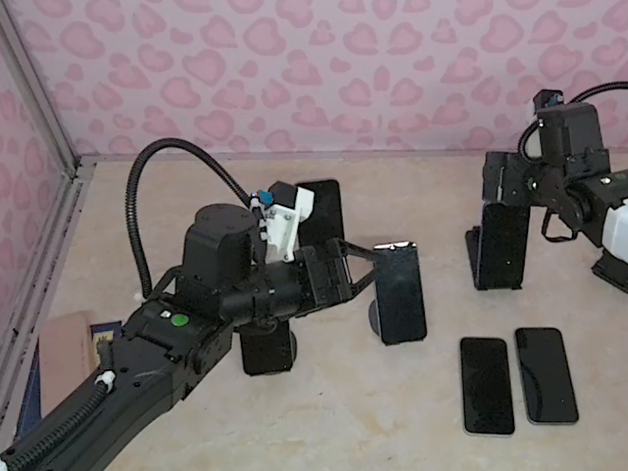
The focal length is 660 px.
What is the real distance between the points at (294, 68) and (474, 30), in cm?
30.7
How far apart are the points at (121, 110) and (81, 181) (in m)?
0.162
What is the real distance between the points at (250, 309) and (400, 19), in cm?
59.5
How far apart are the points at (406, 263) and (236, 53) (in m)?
0.454
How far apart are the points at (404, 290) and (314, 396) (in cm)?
19.8
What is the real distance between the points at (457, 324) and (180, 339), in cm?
54.0
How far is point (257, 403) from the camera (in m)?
0.925
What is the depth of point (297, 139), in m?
1.244
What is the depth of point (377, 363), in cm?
96.2
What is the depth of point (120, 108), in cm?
117.1
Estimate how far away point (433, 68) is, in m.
1.123
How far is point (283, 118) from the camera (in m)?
1.193
